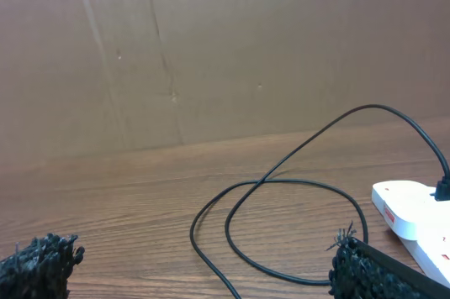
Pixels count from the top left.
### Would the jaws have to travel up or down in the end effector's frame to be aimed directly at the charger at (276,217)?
Down

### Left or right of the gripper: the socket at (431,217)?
Right

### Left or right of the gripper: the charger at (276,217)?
Right

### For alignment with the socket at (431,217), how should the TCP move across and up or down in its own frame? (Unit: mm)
215 mm right, 95 mm down

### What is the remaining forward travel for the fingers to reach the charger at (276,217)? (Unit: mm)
Approx. 232 mm

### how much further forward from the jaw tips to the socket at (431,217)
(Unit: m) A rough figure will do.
Approx. 0.14 m

